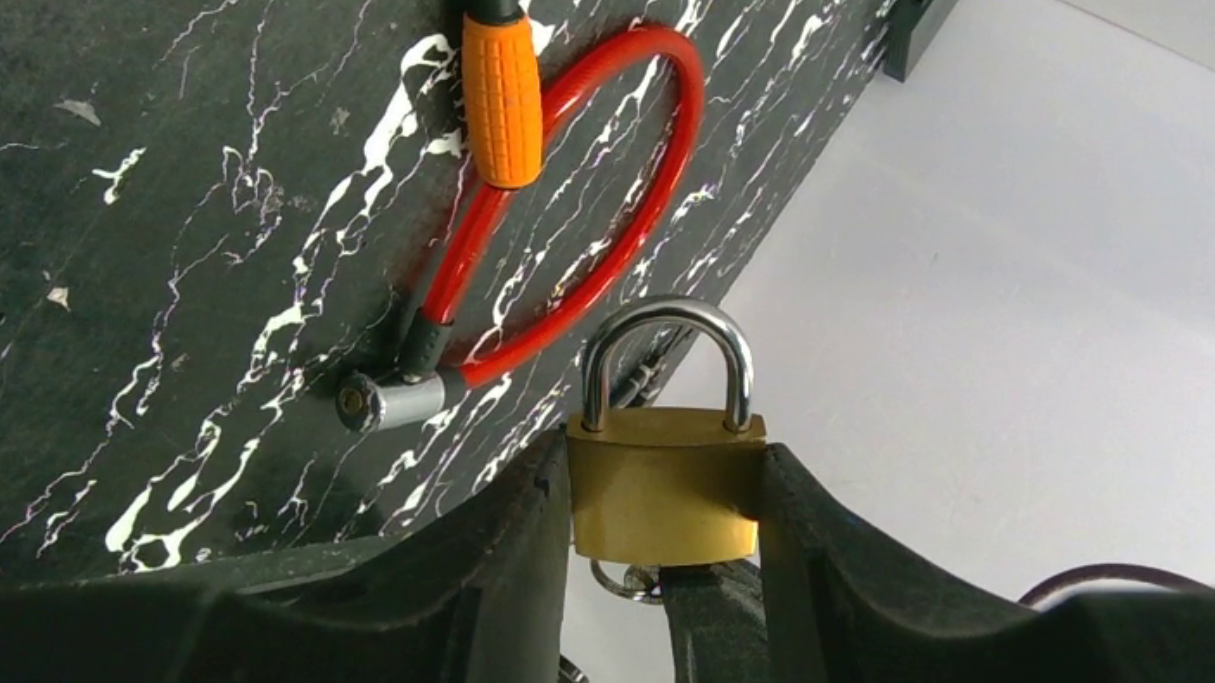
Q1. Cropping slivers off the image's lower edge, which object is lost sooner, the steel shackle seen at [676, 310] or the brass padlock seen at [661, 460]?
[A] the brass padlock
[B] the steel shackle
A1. [A] the brass padlock

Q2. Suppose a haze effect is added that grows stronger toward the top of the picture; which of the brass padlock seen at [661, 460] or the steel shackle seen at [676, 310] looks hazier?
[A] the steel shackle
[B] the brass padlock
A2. [A] the steel shackle

